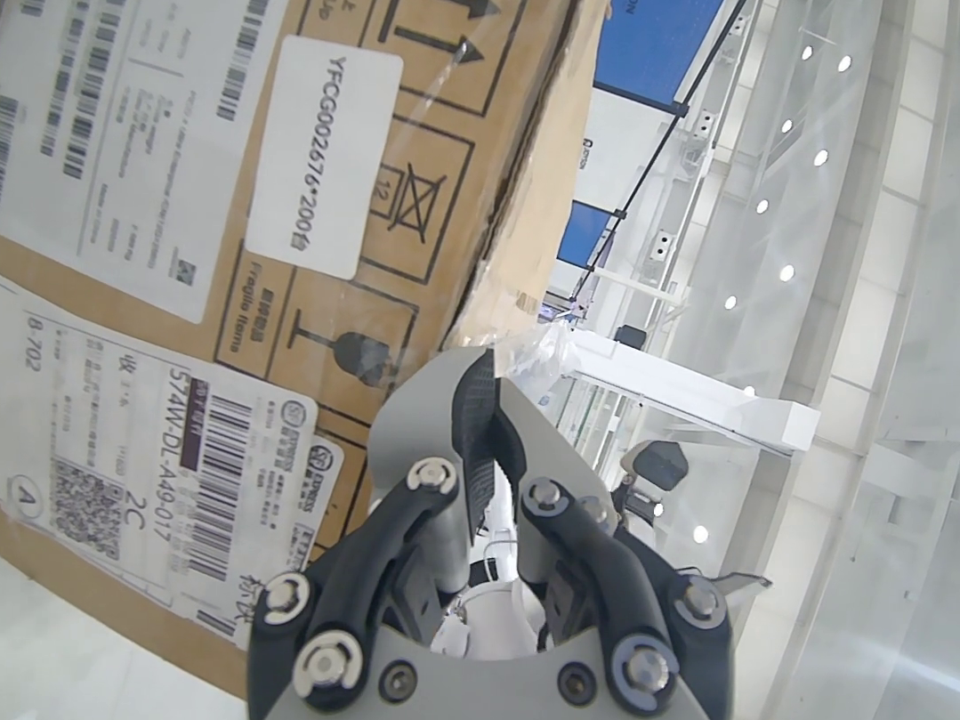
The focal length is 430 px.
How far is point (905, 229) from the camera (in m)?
4.27
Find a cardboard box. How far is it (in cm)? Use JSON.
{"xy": [130, 168], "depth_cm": 10.3}
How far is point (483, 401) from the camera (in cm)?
10.9
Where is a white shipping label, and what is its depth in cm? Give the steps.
Location: (335, 93)
Edge pixels: (297, 265), (344, 45)
Size in pixels = sqrt((344 - 297)^2 + (265 - 45)^2) = 225 px
Physical size ≈ 5.0 cm
Depth = focal length * physical size / size in pixels = 430 * 5.0 / 225 = 9.6 cm
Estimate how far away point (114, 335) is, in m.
0.11
